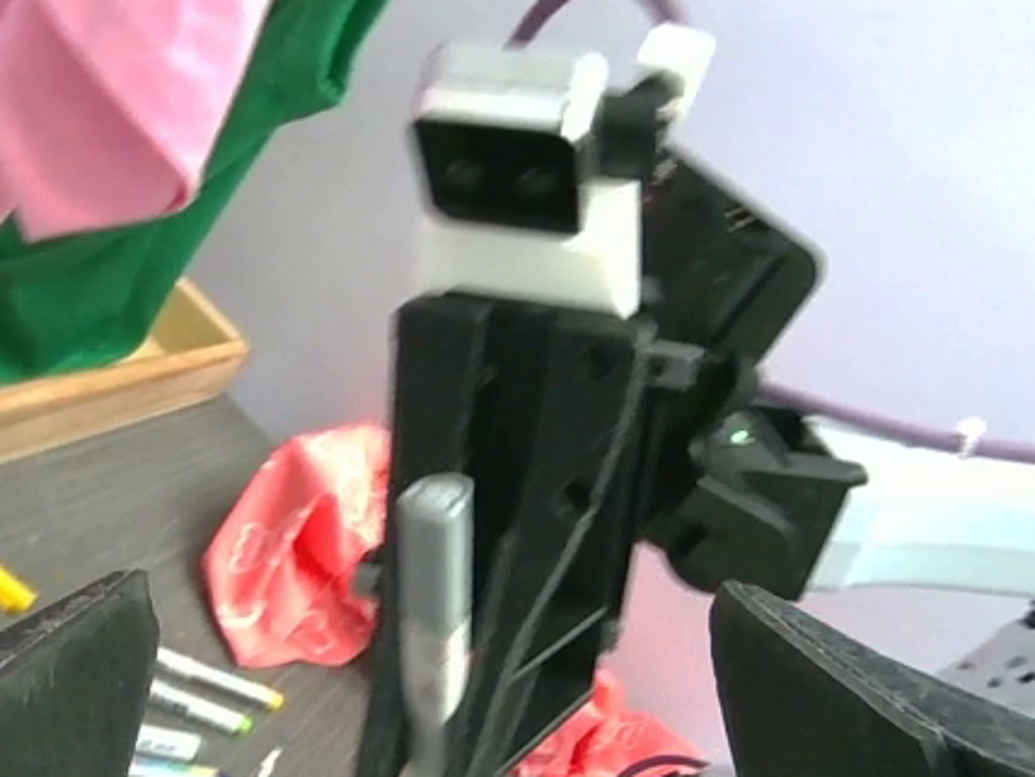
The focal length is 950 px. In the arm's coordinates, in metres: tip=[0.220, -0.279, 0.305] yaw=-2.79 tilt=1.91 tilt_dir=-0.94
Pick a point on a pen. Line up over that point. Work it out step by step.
Pen: pixel (436, 502)
Where the gripper would land: below the picture
Gap right in the picture ≈ 0.000 m
Gap up in the picture ≈ 0.032 m
Picture right, in the arm's axes = (cos(yaw), sin(yaw)) = (cos(-2.79), sin(-2.79)) = (-0.939, -0.344)
Picture up, in the arm's axes = (-sin(yaw), cos(yaw)) = (0.344, -0.939)
Move = gap right × picture right + gap up × picture up = 0.000 × (-0.939, -0.344) + 0.032 × (0.344, -0.939) = (0.011, -0.030) m
Goal = tip + move = (0.220, -0.279) + (0.011, -0.030) = (0.231, -0.309) m
Length of the move = √(0.011² + (-0.030)²) = 0.032 m
Lined up to begin with (within 0.02 m)? 0.032 ≥ 0.02, so no
